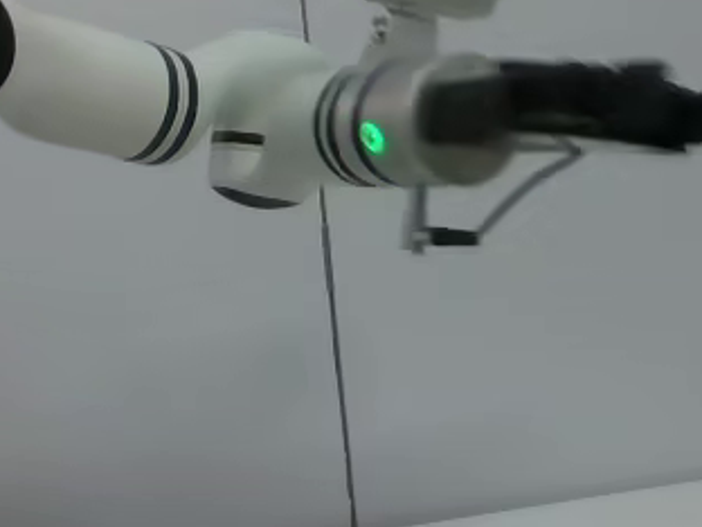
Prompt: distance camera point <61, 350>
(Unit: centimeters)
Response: Somewhere near 91.4 centimeters.

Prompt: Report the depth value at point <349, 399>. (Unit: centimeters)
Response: Around 94.2 centimeters.

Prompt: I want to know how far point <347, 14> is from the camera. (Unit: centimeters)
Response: Depth: 91.9 centimeters.

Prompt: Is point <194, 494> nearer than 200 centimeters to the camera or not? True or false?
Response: True

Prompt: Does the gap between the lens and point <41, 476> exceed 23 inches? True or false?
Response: True

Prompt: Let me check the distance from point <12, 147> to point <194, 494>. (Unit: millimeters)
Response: Approximately 260 millimeters.

